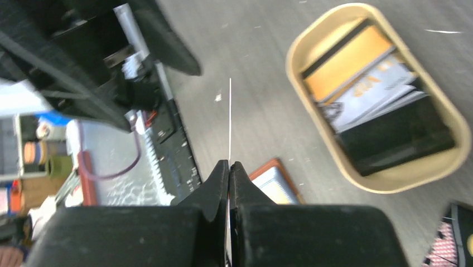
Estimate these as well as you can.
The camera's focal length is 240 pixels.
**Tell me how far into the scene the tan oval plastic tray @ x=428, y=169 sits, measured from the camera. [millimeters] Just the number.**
221

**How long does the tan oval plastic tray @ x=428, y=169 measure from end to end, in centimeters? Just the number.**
19.2

